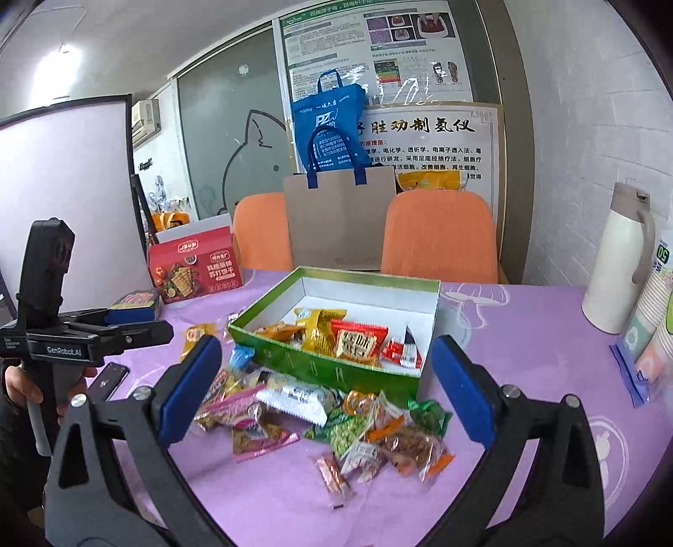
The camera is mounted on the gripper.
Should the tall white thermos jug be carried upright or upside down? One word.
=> Upright
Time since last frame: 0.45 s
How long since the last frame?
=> It has been 0.45 s since the last frame.
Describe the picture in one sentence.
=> A table with a purple cloth holds a green-edged box and a pile of wrapped snacks, with orange chairs behind it and black and blue gripper jaws in the foreground.
I'm wondering how far the surface at x=285, y=172 is from the white packet at x=299, y=398. (in meters) Leave out the unit.
=> 1.188
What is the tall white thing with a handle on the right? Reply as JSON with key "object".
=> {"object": "thermos jug"}
Let me know whether the surface at x=540, y=300 is farther from the camera than 0.6 meters.
=> No.
For this image, is the camera closer to the surface at x=234, y=274 or not, when compared with the white packet at x=299, y=398?
=> No.
